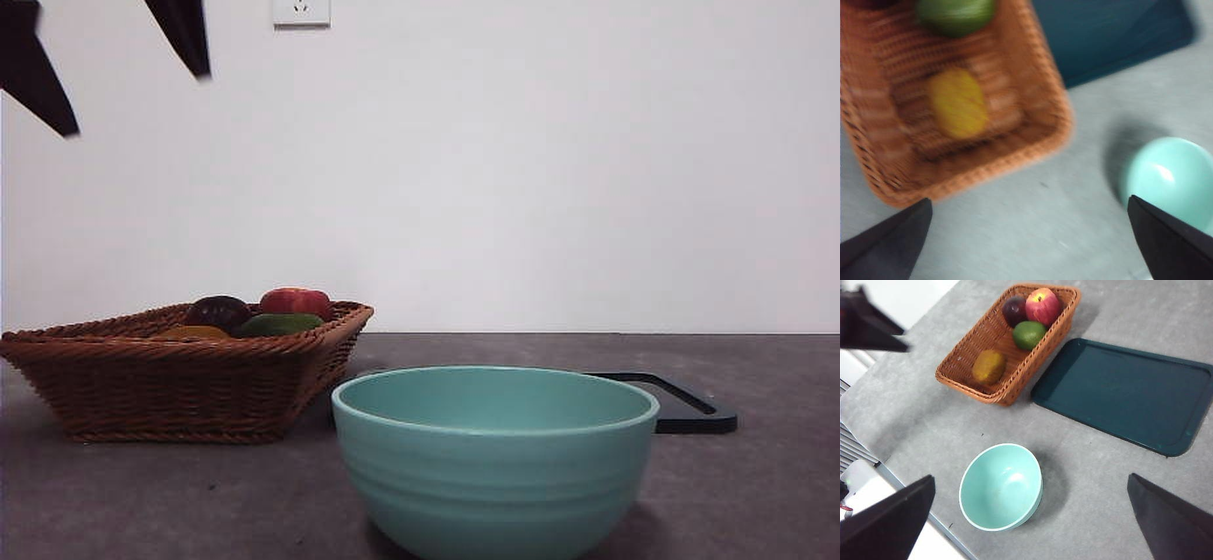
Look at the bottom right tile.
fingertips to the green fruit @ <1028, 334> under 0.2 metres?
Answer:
No
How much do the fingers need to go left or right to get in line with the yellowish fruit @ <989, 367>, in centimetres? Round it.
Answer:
Left: 8 centimetres
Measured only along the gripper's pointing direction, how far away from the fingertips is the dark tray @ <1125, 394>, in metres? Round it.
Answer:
0.31 metres
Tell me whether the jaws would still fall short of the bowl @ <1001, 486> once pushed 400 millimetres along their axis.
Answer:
No
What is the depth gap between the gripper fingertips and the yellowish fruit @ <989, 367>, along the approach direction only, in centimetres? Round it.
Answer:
39 centimetres
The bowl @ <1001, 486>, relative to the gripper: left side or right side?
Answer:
Left
